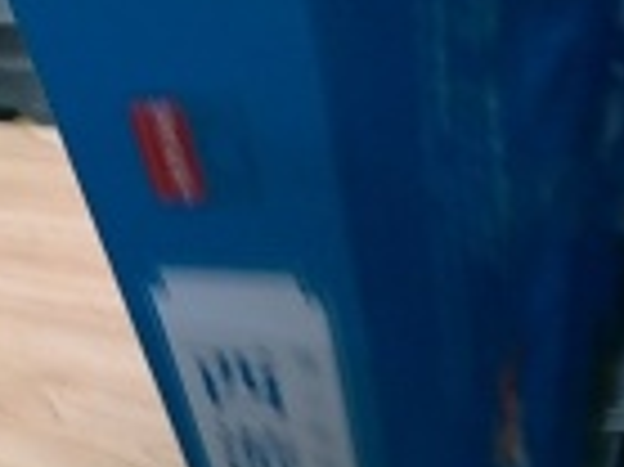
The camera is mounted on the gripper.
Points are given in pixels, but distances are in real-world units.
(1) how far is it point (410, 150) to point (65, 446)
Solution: 28.1 centimetres
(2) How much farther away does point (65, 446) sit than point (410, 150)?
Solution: 24.6 centimetres
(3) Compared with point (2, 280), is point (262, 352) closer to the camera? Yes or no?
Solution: yes
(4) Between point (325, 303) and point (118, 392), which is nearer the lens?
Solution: point (325, 303)
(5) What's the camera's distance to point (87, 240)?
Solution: 44.9 centimetres
